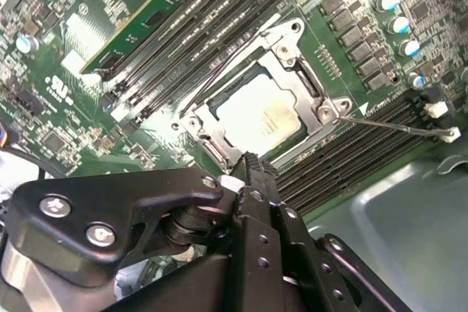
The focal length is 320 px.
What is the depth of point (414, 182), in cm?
21.2
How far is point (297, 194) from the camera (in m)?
0.233
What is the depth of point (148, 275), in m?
0.292
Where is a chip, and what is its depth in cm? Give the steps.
Position in the image: (52, 141)
Edge pixels: (46, 135), (60, 149)
Size in pixels = √((60 − 46)² + (149 − 135)²) = 20 px
Real size ≈ 1.3 cm
Depth = focal length × real size ÷ size in pixels = 320 × 1.3 ÷ 20 = 20.8 cm
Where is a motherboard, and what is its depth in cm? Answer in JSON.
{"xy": [100, 86], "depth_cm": 19.8}
